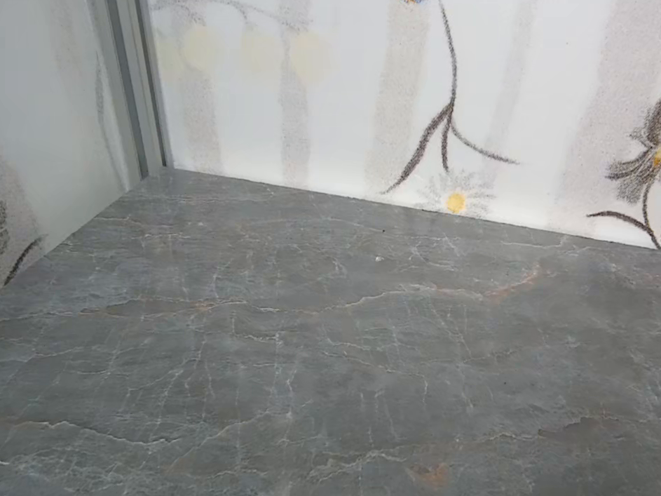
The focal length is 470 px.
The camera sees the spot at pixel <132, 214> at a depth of 16.5 inches.
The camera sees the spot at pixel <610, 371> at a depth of 10.8 inches.
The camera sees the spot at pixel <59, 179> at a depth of 16.9 inches.
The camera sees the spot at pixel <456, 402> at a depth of 10.1 inches.
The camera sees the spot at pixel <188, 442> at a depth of 9.3 inches.
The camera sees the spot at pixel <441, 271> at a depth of 14.3 inches.
